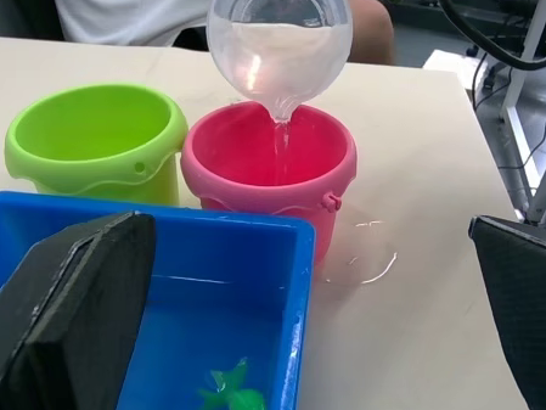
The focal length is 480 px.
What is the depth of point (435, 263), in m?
0.364
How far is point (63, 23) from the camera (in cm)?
94.2
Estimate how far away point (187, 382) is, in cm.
25.8
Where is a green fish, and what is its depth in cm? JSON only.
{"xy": [246, 403], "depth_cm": 24.1}
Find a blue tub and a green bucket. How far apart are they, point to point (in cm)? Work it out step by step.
Blue tub: pixel (230, 287), depth ~ 28.7 cm
Green bucket: pixel (116, 161), depth ~ 29.3 cm
Gap in the image plane ~ 10.4 cm
Depth gap = 29.3 - 28.7 = 0.6 cm
Distance = sqrt(gap in the image plane**2 + depth gap**2) = sqrt(10.4**2 + 0.6**2) = 10.4 cm
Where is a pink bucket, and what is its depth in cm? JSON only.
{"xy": [230, 159], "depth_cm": 35.1}
